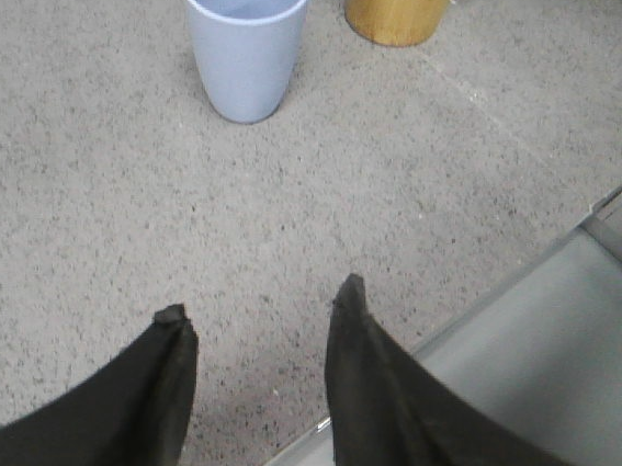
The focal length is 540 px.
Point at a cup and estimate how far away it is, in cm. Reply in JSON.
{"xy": [245, 26], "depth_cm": 30.6}
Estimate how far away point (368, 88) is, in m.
0.428
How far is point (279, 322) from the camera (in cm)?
32.9
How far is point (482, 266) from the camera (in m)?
0.355
